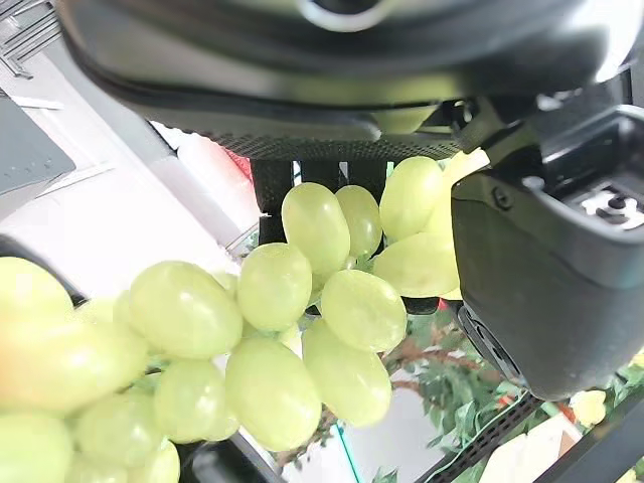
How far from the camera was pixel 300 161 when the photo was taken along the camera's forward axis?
0.355 ft

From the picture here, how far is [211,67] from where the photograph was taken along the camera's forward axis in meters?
0.046

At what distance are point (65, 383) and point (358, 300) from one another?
0.267ft

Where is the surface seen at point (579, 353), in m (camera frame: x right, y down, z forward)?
(0.050, 0.021, 0.064)

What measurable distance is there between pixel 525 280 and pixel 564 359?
0.85 inches

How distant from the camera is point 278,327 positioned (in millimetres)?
92

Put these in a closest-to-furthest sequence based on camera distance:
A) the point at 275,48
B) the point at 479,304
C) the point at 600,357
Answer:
the point at 275,48 → the point at 600,357 → the point at 479,304

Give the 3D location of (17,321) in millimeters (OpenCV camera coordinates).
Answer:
(-86, 19, 81)

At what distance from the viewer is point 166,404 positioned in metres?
0.091

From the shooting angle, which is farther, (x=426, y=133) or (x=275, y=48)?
(x=426, y=133)

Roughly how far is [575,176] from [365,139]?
1.51 inches

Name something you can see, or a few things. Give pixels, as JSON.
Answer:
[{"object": "grapes", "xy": [303, 332]}]

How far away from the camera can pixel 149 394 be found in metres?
0.094

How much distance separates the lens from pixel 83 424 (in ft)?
0.280

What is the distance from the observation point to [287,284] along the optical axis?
0.287 feet

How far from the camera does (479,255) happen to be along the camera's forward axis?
7.3 centimetres

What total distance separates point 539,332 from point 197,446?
0.137 m

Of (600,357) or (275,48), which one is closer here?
(275,48)
